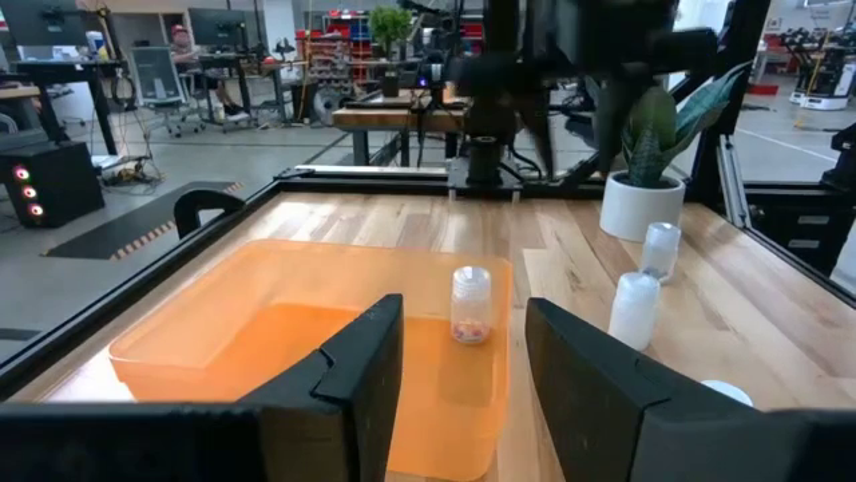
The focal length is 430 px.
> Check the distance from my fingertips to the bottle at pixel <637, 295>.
0.292 m
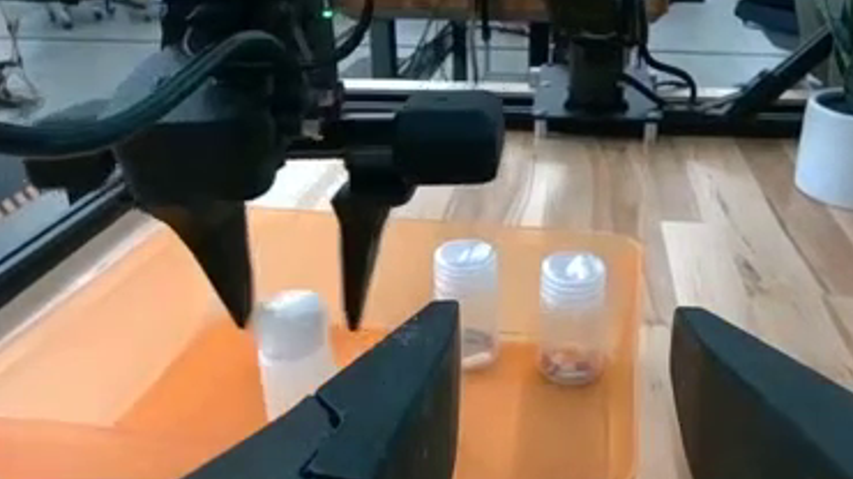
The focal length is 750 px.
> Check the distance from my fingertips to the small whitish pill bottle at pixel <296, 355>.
0.243 m
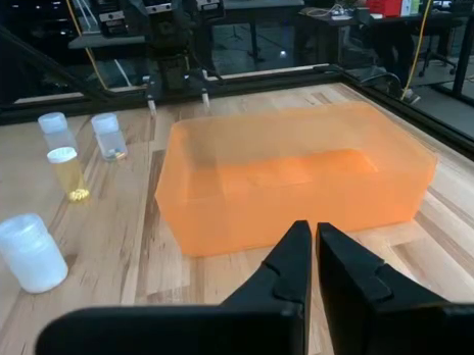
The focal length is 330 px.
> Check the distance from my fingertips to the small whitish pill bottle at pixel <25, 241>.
0.256 m
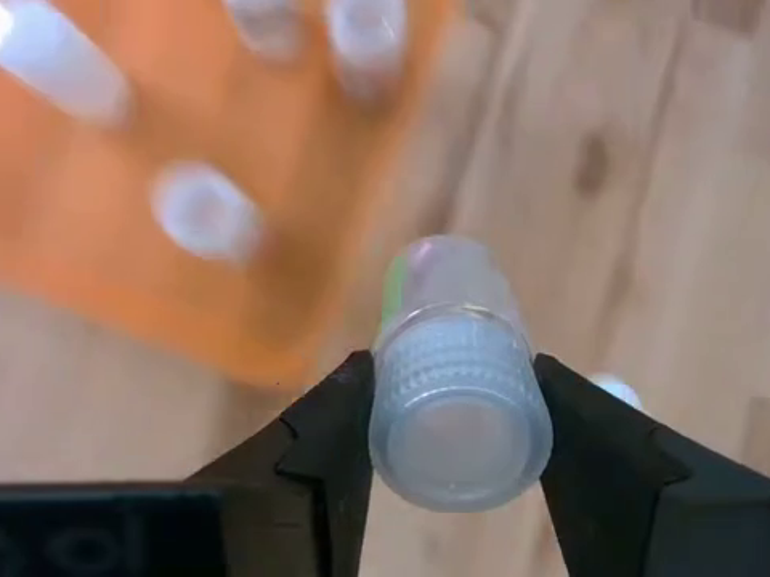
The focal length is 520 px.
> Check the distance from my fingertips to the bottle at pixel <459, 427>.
0.026 m
